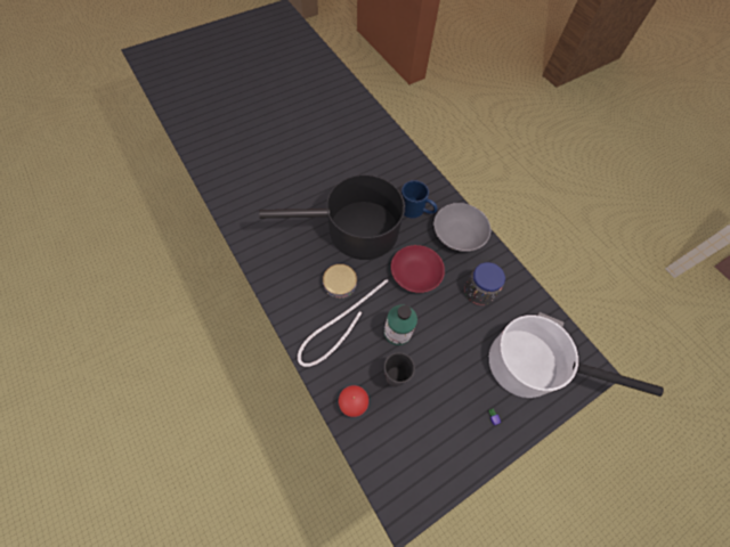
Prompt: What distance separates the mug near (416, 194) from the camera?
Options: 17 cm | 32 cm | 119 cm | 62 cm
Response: 119 cm

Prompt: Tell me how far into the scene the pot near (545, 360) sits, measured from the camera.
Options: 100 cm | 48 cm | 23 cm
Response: 100 cm

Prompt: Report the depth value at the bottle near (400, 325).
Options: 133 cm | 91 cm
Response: 91 cm

